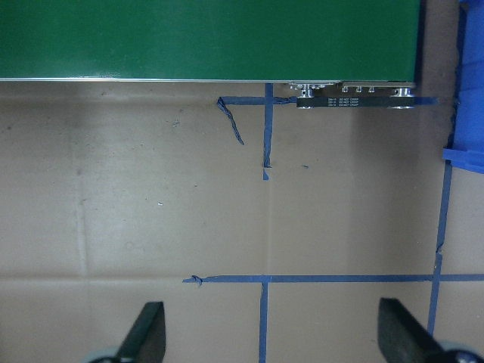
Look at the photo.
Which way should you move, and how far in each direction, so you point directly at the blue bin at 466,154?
10 inches right / 2 inches up
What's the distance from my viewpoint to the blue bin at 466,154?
approx. 16 inches
